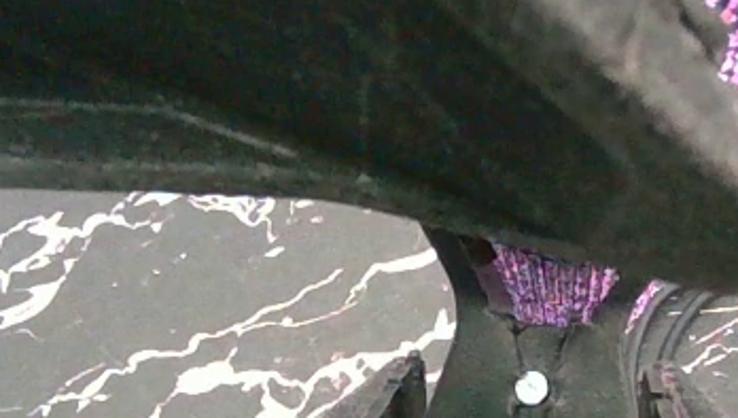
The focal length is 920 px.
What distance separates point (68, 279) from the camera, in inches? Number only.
16.8
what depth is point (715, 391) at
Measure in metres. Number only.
0.334
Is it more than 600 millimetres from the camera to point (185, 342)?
No
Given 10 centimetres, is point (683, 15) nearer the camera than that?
Yes
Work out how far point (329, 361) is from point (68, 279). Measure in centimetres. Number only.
12.4
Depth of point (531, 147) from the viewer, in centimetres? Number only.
6.5
